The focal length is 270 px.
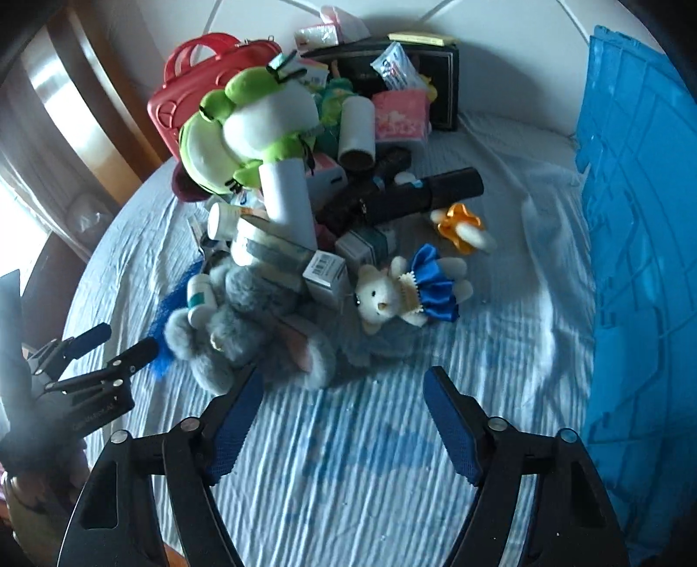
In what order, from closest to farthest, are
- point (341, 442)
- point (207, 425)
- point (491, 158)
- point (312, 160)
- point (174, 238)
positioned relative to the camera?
point (207, 425)
point (341, 442)
point (312, 160)
point (491, 158)
point (174, 238)

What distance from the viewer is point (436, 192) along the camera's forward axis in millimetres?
255

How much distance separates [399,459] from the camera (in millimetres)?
207

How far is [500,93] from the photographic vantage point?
0.379 meters

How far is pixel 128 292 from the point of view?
37.9 cm

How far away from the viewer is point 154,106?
0.327 m

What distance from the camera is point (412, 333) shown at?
26.0 cm

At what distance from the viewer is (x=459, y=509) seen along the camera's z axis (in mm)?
171

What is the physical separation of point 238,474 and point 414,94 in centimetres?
51.9

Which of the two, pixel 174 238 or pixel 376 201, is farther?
pixel 174 238

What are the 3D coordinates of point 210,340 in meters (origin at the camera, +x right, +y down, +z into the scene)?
(-0.125, 0.041, 0.230)

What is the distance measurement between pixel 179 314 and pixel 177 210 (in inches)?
13.30

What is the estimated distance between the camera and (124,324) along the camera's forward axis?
1.141 ft

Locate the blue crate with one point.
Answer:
(641, 244)

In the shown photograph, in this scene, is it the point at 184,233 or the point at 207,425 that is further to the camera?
the point at 184,233

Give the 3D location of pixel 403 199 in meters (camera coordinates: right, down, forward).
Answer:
(0.062, -0.101, 0.261)

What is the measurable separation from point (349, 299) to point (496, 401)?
0.183 m

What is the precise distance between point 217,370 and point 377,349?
0.159 metres
